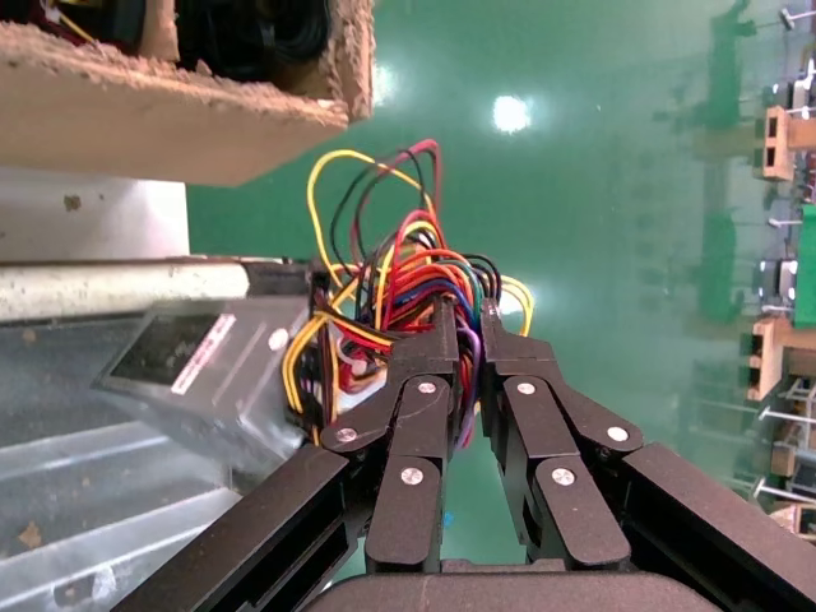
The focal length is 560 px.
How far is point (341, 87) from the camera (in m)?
0.32
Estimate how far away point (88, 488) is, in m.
0.39
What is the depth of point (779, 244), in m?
5.31
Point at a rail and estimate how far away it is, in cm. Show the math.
Location: (51, 293)
Edges: (66, 264), (67, 316)
Apparent span = sqrt((67 - 66)^2 + (316 - 264)^2) = 52 px
True span: about 3.0 cm
Depth = focal length * true span / apparent span = 560 * 3.0 / 52 = 32.3 cm
